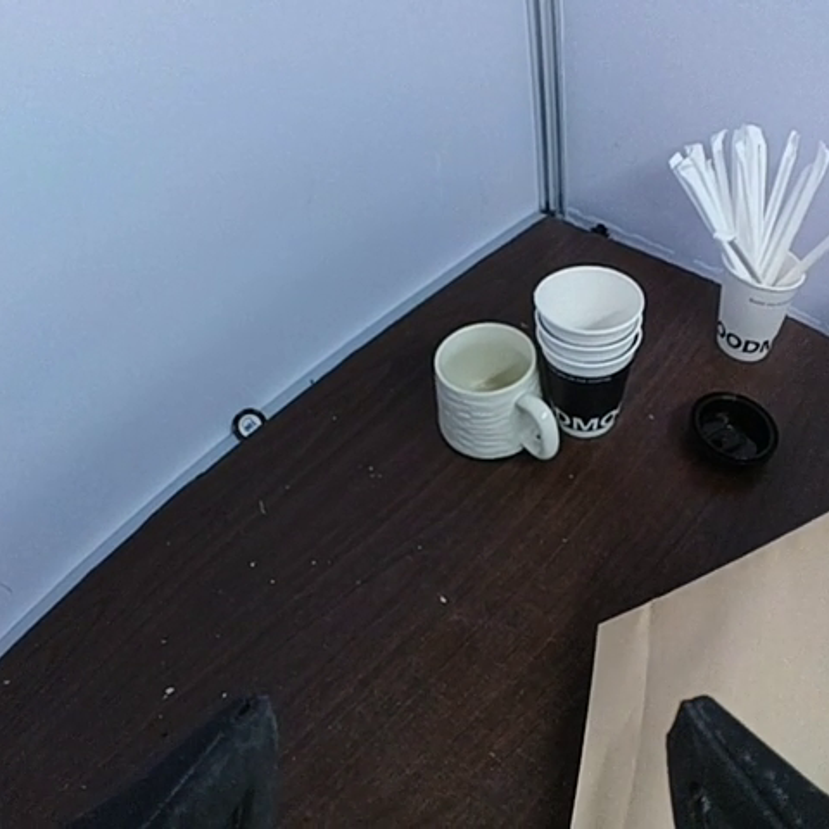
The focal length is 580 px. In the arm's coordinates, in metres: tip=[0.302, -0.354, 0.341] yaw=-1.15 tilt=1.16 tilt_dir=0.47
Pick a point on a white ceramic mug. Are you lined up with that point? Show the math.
White ceramic mug: at (493, 413)
Going straight down, the gripper lands at: (523, 827)
Offset right in the image ≈ -0.010 m
Offset up in the image ≈ 0.317 m
Image right, in the arm's axes = (cos(yaw), sin(yaw)) = (cos(-1.15), sin(-1.15)) = (0.408, -0.913)
Image up, in the arm's axes = (-sin(yaw), cos(yaw)) = (0.913, 0.408)
Move = offset right · image right + offset up · image up = -0.010 · (0.408, -0.913) + 0.317 · (0.913, 0.408) = (0.285, 0.138) m
New position = tip + move = (0.302, -0.354) + (0.285, 0.138) = (0.587, -0.216) m
Distance to move = √(0.285² + 0.138²) = 0.317 m
Lined up (within 0.02 m)? 0.317 ≥ 0.02, so no
